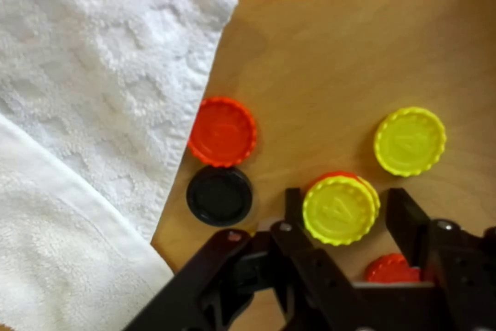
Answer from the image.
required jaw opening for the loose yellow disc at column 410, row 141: 32 millimetres
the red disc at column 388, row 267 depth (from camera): 180 millimetres
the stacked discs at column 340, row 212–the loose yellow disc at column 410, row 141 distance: 45 millimetres
